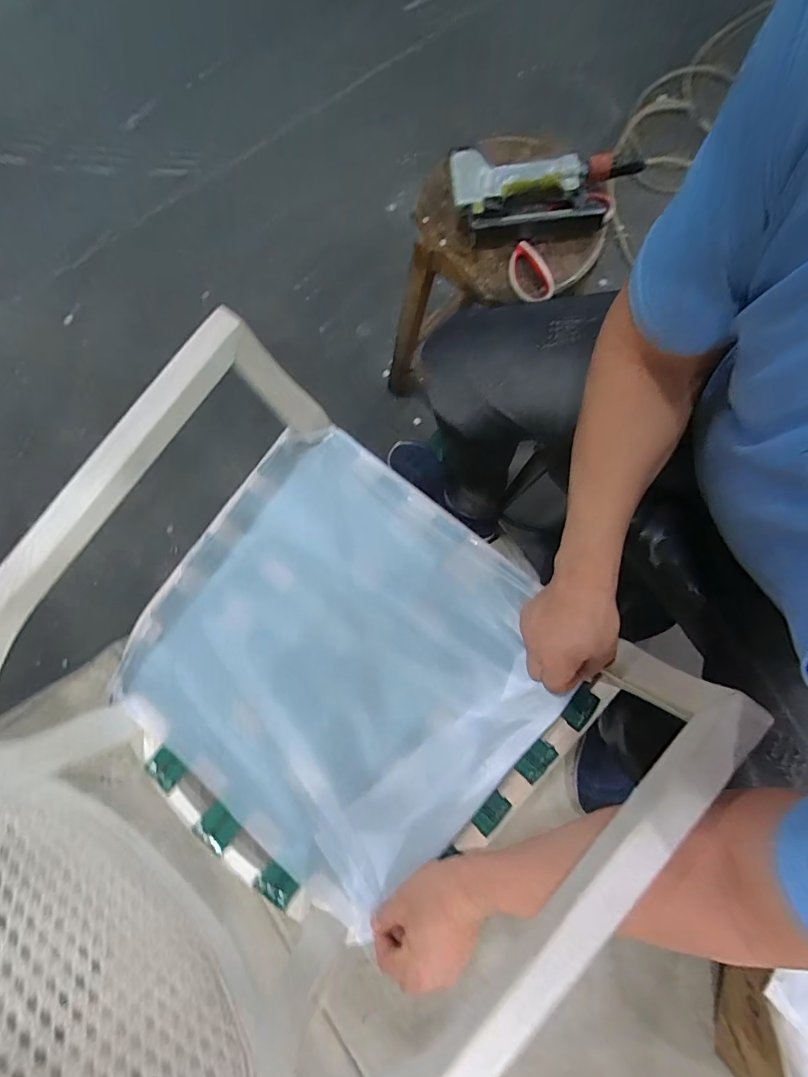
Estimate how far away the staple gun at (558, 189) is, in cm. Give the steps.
Edges: (448, 161), (644, 169)
Physical size ≈ 26.0 cm
Size in the image = sqrt((644 - 448)^2 + (169 - 161)^2) = 196 px
Focal length ≈ 460 px
Depth = focal length * physical size / size in the image = 460 * 26.0 / 196 = 61.0 cm
